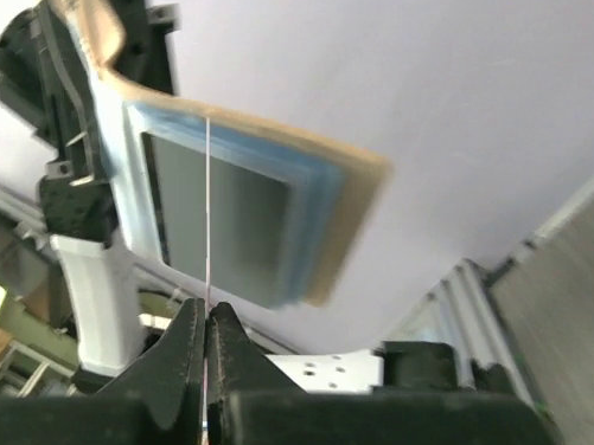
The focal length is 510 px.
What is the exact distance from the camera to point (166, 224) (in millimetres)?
194

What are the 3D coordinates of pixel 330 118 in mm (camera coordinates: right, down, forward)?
(41, -136, 697)

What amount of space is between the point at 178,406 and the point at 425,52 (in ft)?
2.14

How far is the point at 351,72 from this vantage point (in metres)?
0.67

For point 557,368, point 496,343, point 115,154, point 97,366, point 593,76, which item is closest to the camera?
point 115,154

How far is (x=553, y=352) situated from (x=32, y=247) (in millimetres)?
613

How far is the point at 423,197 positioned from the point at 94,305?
477 mm

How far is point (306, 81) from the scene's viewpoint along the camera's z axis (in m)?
0.68

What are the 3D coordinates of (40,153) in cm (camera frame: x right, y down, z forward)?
(-38.5, -10.6, 72.9)

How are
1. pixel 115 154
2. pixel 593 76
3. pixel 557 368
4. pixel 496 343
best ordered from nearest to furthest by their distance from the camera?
pixel 115 154, pixel 557 368, pixel 496 343, pixel 593 76

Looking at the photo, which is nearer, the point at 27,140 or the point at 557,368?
the point at 557,368

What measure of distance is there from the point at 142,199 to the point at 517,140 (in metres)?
0.61

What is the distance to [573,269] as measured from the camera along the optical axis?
23.02 inches

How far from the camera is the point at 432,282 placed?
80.3cm

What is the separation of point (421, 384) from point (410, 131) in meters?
0.35

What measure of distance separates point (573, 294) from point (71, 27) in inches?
20.91

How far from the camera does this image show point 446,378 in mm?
468

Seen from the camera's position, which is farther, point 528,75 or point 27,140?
point 27,140

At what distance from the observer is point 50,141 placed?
0.35 meters

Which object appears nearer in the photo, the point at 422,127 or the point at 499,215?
the point at 422,127

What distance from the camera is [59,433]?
0.03 m

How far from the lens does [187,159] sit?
16.6cm

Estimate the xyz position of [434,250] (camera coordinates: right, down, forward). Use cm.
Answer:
(19.4, 4.1, 78.0)
